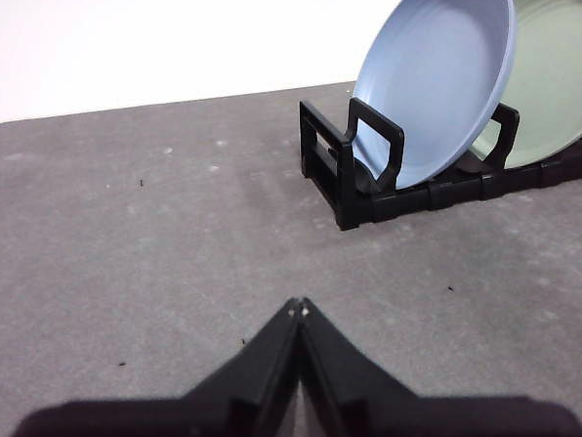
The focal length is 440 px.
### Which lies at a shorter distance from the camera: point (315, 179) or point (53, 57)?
point (315, 179)

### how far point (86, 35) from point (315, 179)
approx. 16.9 inches

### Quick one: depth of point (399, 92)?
approx. 17.5 inches

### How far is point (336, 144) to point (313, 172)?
approx. 4.1 inches

